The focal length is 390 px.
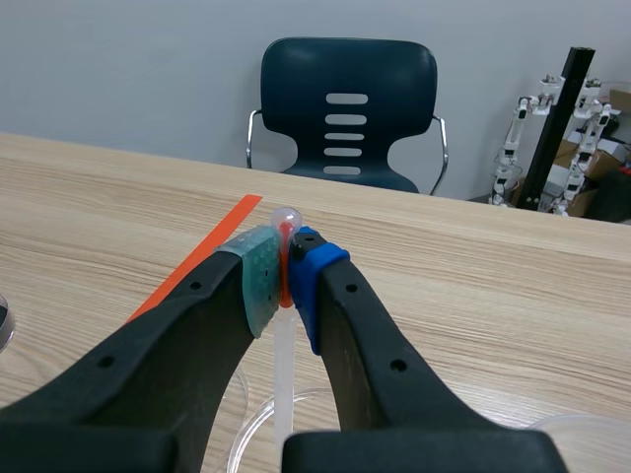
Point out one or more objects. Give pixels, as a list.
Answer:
- dropper (284, 365)

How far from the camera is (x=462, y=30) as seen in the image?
1207 mm

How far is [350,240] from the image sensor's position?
37.0cm

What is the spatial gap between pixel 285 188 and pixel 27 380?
29.3 centimetres

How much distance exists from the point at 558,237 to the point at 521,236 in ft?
0.127

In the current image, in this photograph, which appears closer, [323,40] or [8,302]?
[8,302]

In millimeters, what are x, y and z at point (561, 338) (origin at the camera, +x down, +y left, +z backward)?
(77, -176, -280)

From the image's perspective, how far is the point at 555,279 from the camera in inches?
13.14

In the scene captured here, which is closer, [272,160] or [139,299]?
[139,299]

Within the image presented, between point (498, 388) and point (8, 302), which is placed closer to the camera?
point (498, 388)

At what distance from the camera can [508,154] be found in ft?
4.980

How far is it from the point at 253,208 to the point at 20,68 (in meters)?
0.823

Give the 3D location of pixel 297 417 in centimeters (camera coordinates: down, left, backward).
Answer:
(10.6, 1.4, -22.3)

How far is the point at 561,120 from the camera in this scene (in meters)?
1.429

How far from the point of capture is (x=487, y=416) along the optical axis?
0.749ft

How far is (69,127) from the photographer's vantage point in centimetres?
95.8

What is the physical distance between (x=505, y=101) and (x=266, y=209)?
1.354 meters

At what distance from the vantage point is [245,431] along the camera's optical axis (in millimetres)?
214
